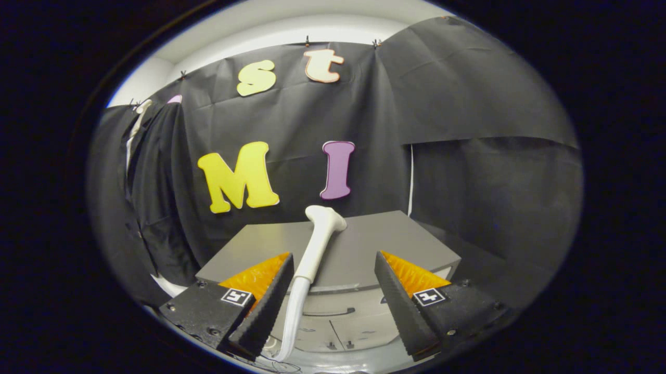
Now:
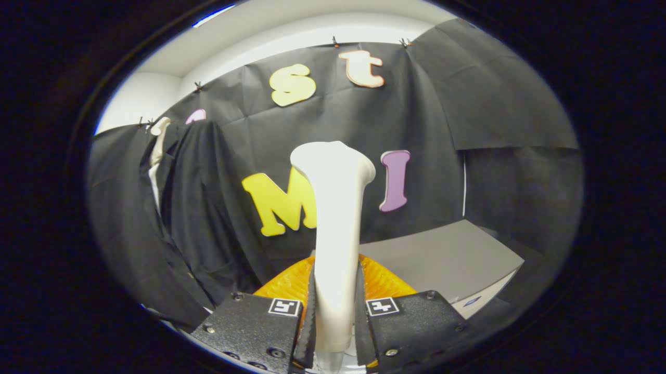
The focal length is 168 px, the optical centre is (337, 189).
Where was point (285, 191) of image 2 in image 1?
[233, 170]
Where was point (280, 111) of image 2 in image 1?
[241, 100]
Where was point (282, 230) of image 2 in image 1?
[227, 208]
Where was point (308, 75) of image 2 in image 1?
[272, 69]
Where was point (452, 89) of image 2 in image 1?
[407, 84]
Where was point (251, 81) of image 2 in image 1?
[224, 73]
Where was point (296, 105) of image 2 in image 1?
[255, 95]
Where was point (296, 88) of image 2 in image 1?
[258, 80]
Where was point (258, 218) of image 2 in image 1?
[206, 194]
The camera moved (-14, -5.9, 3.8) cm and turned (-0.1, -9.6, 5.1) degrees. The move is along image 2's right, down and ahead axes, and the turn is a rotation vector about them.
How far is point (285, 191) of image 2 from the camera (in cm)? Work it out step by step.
In image 1: (233, 170)
Lens distortion: too large to triangulate
Depth by eye ≈ 62.9 cm
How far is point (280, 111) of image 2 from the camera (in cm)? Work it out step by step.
In image 1: (241, 100)
Lens distortion: too large to triangulate
Depth by eye ≈ 58.3 cm
